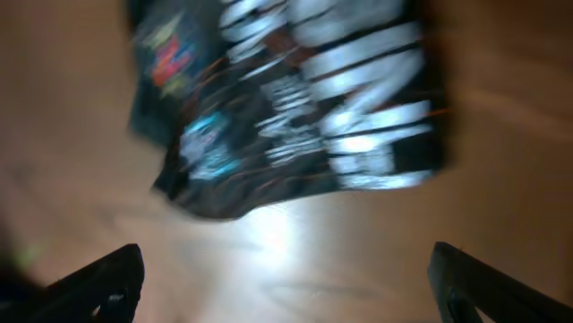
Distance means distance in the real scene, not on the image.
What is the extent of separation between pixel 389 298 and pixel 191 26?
0.282 metres

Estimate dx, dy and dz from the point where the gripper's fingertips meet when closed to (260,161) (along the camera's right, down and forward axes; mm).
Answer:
(-16, -34, 106)

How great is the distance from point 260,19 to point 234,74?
1.34 inches

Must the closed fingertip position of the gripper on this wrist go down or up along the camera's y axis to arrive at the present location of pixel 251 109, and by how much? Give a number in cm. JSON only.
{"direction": "up", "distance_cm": 6.6}

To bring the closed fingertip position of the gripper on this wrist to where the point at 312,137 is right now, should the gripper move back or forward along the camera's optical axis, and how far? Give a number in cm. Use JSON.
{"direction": "forward", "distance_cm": 9.2}

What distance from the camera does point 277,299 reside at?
30.4cm

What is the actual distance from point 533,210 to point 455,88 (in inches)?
4.54

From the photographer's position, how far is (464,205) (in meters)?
0.232

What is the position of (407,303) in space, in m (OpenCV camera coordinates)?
(0.117, 0.136, 0.273)

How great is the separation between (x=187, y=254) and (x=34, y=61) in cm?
23.7

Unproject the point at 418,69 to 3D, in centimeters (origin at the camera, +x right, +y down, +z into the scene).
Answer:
(7.5, -5.1, 16.2)

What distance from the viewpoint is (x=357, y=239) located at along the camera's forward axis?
261 mm

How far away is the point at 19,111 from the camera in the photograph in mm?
294

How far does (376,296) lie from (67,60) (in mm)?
363

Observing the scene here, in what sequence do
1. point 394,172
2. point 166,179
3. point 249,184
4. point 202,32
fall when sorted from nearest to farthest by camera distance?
point 202,32 < point 394,172 < point 249,184 < point 166,179

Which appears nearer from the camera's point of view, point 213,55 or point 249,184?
point 213,55

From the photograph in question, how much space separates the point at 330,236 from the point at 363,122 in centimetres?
13.1

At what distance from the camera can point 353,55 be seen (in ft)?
0.522

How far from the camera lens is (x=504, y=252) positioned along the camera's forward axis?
23.8 centimetres

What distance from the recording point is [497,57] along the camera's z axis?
0.195m

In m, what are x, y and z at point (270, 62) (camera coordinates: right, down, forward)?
(-0.007, -0.056, 0.168)

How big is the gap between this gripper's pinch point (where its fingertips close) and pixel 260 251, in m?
0.203

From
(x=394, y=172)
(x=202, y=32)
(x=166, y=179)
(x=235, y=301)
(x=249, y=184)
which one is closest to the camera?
(x=202, y=32)

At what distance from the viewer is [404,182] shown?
19.8cm

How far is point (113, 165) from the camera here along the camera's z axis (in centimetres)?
29.1

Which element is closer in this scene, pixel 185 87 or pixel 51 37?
pixel 185 87
